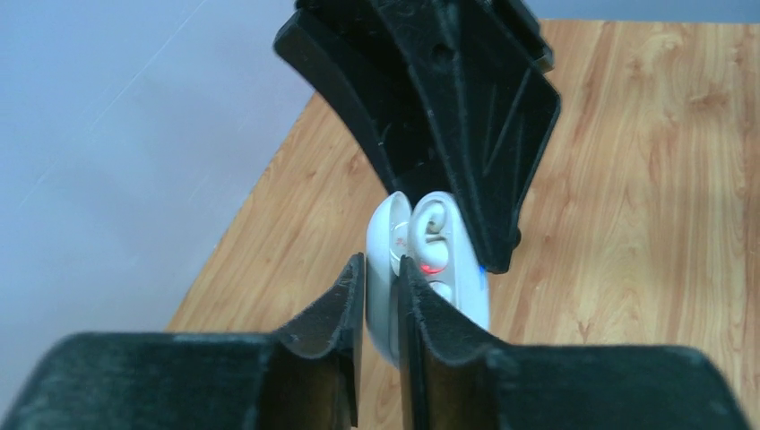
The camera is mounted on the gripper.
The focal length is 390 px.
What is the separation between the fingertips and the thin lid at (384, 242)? About 1.5cm from the thin lid at (384, 242).
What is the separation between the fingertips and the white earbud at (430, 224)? About 2.4cm from the white earbud at (430, 224).
